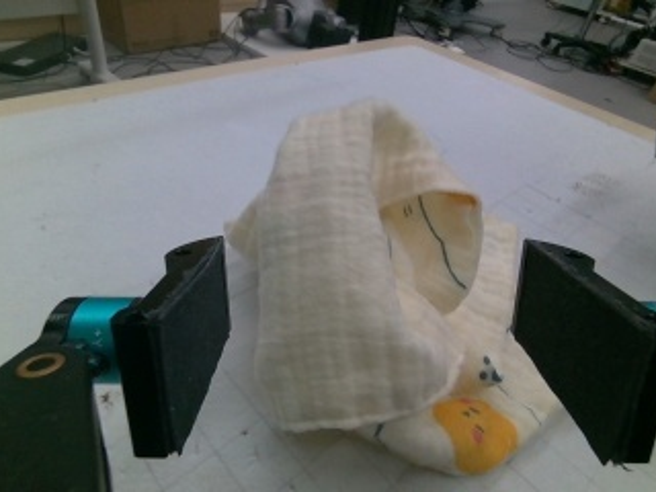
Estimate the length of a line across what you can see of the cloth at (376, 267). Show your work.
Real size: about 12.9 cm
Opposite edges: (339, 110), (423, 465)
Size in pixels = sqrt((423 - 339)^2 + (465 - 110)^2) = 365 px
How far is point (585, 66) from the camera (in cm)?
292.9
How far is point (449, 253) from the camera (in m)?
0.185
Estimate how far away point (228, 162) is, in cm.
29.8
